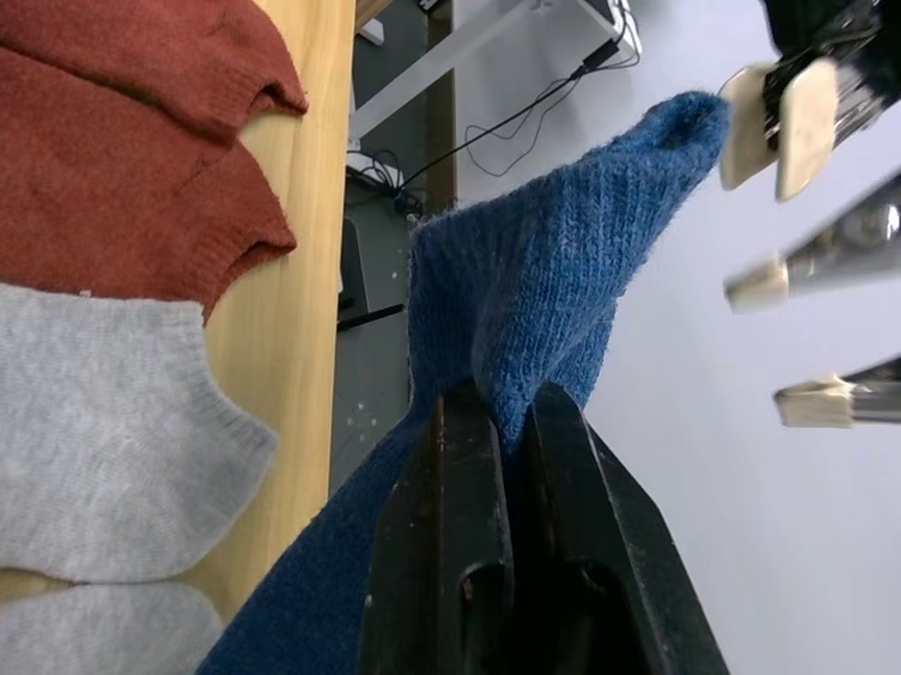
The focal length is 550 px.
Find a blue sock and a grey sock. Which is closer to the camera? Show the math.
Blue sock: at (521, 274), depth ≈ 7.4 cm
Grey sock: at (133, 464), depth ≈ 17.6 cm
Compare the depths: 7.4 < 17.6
Closer to the camera: blue sock
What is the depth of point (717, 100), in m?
0.08
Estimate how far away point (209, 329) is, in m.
0.21
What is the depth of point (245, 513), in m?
0.21
